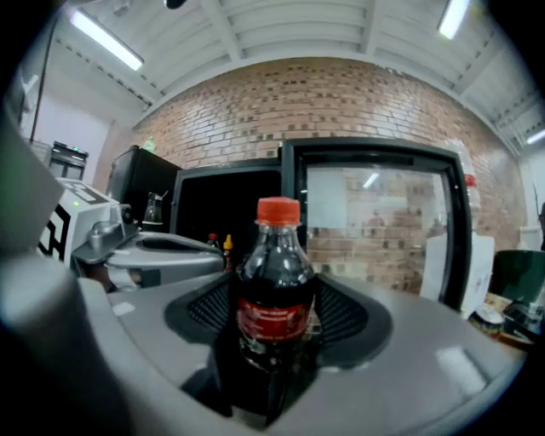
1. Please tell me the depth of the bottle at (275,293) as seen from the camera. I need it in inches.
2.6 in
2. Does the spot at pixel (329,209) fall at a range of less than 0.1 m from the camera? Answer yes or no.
No
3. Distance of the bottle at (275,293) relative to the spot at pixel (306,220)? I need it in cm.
15.7 cm
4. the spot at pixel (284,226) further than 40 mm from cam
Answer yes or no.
Yes
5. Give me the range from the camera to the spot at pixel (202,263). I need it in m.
0.097 m
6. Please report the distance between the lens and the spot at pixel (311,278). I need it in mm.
79 mm
